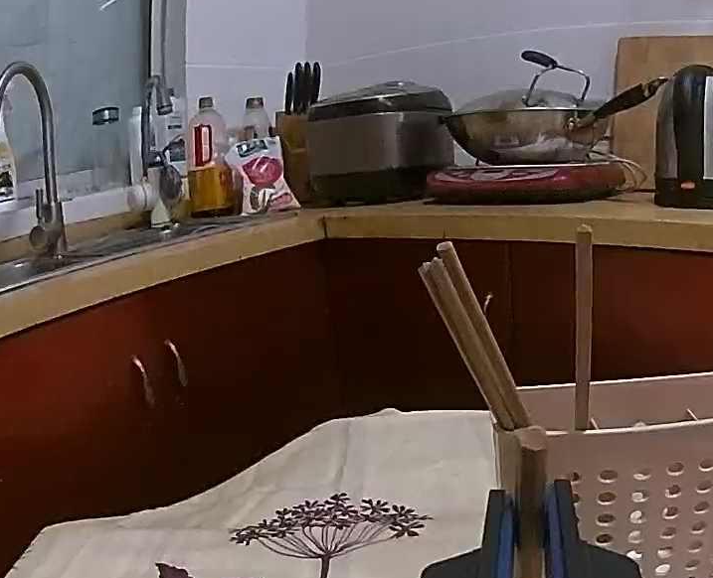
Measured from the camera, the closer of pixel x=80, y=397 and pixel x=515, y=154 is pixel x=80, y=397.
The estimated distance from pixel x=577, y=37 to pixel x=451, y=236 is 70 cm.
Measured in 3D, the distance from pixel x=700, y=143 to pixel x=515, y=154 is 34 cm.
The z-distance from the camera to pixel x=700, y=143 is 78 cm.
The z-distance from the camera to pixel x=89, y=234 is 127 cm.
Of pixel x=577, y=37 and pixel x=451, y=236, the one farther from the camera is pixel x=577, y=37.
The Euclidean distance from pixel x=434, y=524 to pixel x=80, y=397 measures 50 cm.
In this image, the depth of pixel x=434, y=524 is roughly 46 cm.
